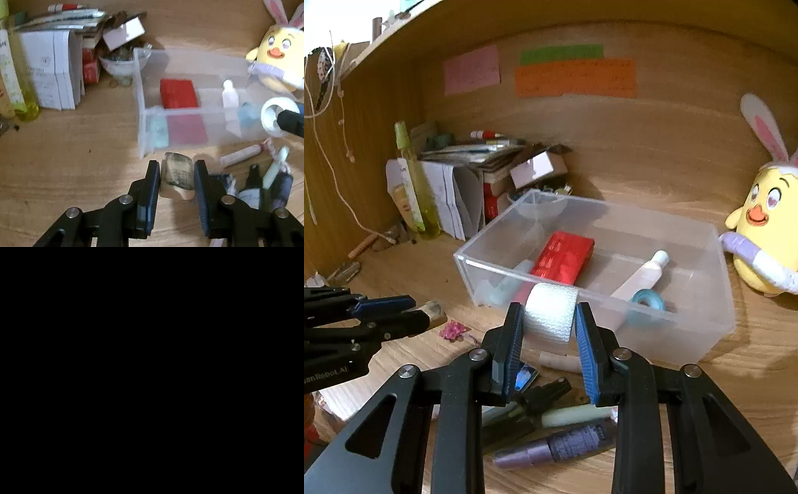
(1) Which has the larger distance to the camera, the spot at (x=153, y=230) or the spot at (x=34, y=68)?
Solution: The spot at (x=34, y=68).
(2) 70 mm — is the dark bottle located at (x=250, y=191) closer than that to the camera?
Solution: No.
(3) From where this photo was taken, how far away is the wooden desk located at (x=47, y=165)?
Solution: 205 mm.
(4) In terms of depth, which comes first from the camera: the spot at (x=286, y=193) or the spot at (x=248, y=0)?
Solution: The spot at (x=286, y=193).
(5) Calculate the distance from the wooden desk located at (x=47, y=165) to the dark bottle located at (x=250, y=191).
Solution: 247 mm.
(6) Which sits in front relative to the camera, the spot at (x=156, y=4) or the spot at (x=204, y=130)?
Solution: The spot at (x=204, y=130).
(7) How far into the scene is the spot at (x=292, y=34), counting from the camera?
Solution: 276 mm.
